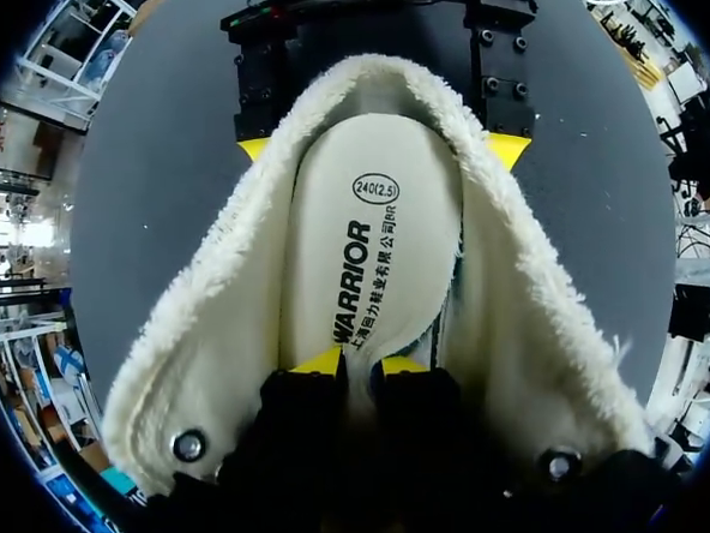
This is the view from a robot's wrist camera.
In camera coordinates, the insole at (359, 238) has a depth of 0.09m.
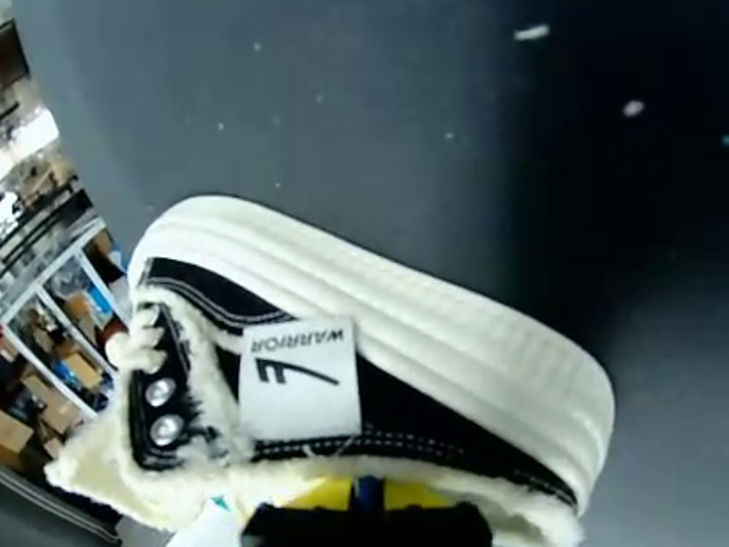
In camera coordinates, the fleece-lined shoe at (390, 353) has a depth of 0.10m.
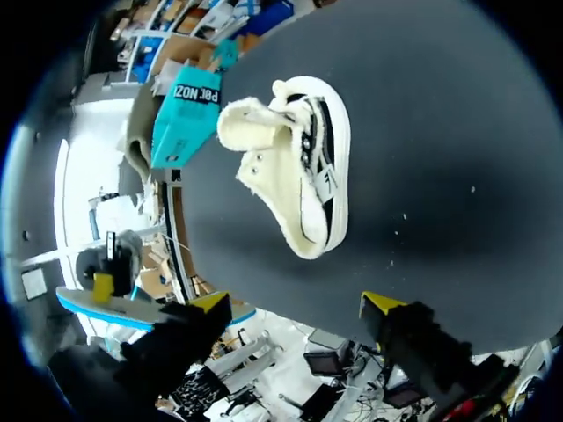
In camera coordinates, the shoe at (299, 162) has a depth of 0.16m.
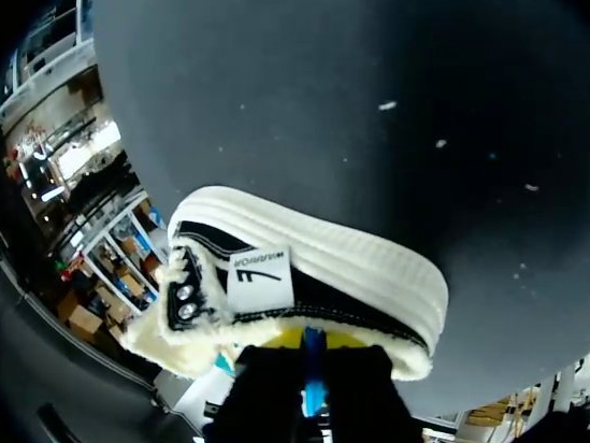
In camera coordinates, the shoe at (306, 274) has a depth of 0.11m.
